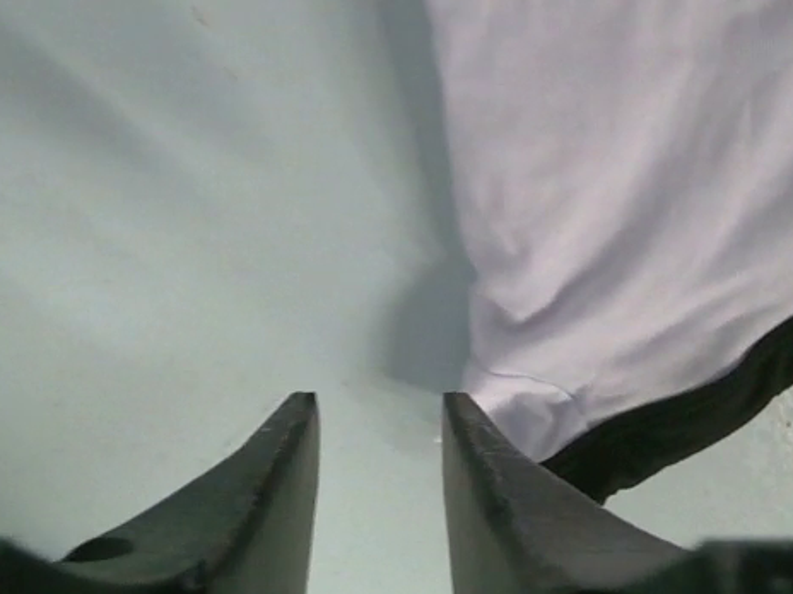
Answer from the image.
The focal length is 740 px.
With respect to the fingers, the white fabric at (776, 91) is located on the right.
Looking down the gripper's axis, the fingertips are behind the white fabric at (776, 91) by 0.07 m.
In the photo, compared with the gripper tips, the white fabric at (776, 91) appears higher.
